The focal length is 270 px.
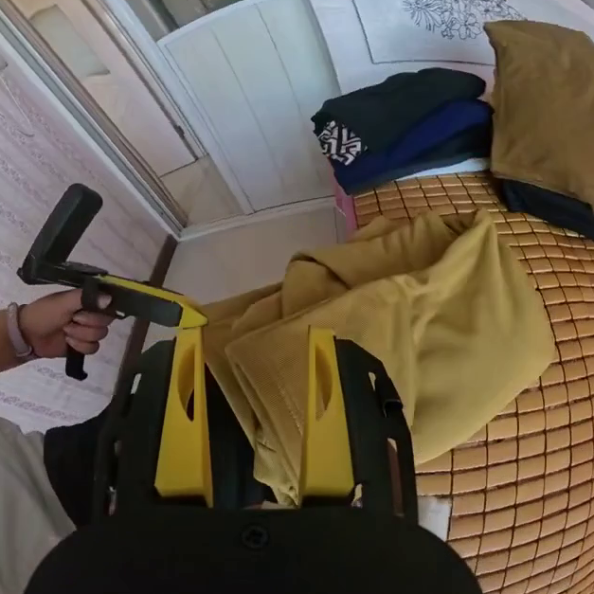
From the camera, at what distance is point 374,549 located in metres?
0.037

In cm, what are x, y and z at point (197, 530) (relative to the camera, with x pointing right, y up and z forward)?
(-1.8, -4.6, 3.7)

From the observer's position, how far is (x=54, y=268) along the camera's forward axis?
7.31 inches

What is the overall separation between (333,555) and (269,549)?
0.042 feet

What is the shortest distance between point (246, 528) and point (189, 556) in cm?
1.3

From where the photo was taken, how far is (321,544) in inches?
1.50

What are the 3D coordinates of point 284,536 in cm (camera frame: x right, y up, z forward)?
(-0.1, -4.7, 3.9)

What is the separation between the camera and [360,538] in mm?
39

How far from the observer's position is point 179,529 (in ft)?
0.120

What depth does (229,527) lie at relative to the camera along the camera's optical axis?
0.039 meters

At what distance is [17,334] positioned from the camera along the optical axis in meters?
0.176

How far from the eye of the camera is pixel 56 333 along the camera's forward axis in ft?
0.655

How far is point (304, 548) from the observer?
0.122ft

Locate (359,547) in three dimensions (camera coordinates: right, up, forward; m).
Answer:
(0.015, -0.049, 0.038)
